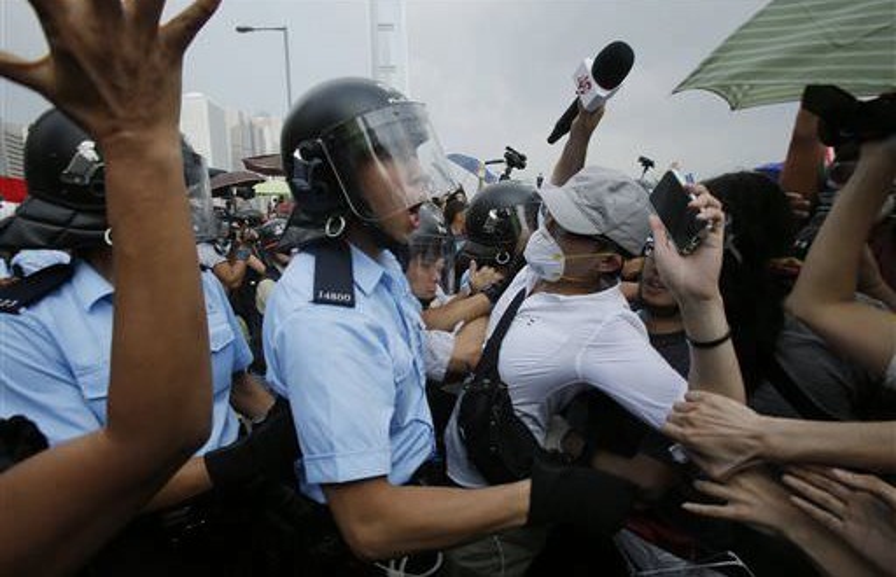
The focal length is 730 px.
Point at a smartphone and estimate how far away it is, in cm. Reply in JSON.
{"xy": [678, 212], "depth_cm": 131.3}
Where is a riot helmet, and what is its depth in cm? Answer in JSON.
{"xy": [361, 154], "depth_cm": 145.3}
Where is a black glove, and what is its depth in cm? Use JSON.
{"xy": [578, 497], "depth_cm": 116.9}
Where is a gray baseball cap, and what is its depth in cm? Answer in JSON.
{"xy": [602, 207], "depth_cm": 166.5}
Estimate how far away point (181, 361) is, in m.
0.77
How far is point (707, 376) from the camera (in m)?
1.32
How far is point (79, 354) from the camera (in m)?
1.29
